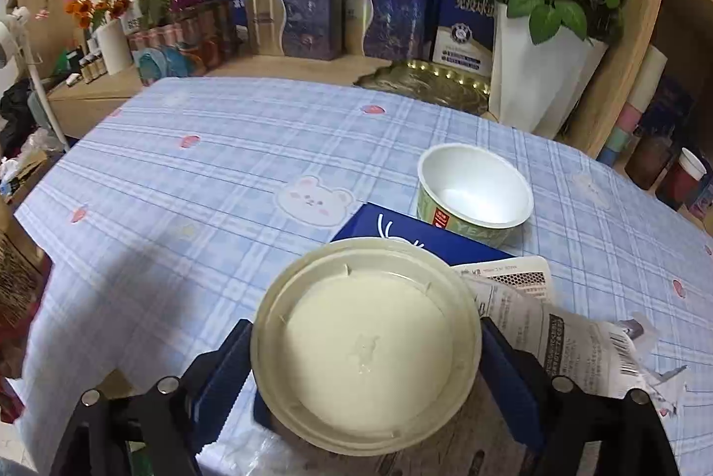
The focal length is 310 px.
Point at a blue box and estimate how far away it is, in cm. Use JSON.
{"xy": [390, 228], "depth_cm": 18.1}
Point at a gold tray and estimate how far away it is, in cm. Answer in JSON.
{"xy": [430, 79], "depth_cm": 49.9}
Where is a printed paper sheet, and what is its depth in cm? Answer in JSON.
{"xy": [563, 342], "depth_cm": 11.2}
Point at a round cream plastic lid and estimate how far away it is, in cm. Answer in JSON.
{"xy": [365, 351], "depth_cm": 11.0}
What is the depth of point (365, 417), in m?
0.095
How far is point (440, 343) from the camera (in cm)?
10.9
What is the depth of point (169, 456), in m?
0.043
